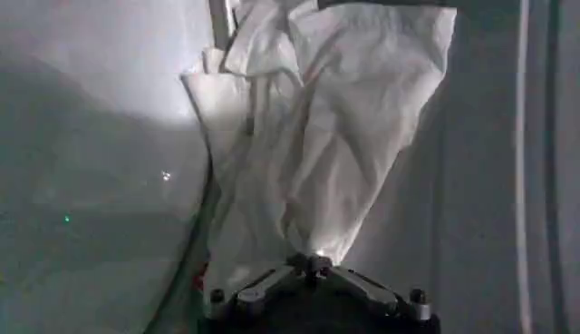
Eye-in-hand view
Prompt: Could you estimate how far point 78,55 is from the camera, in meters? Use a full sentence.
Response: Measured from the camera, point 78,55 is 0.214 meters away.

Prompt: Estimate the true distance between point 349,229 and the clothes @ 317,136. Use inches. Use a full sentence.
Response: The Euclidean distance from point 349,229 to the clothes @ 317,136 measures 2.9 inches.

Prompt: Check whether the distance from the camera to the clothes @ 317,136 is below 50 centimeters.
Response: Yes

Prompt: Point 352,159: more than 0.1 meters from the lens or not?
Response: Yes

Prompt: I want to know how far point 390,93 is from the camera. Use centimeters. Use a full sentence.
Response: The distance from the camera to point 390,93 is 23.5 centimeters.

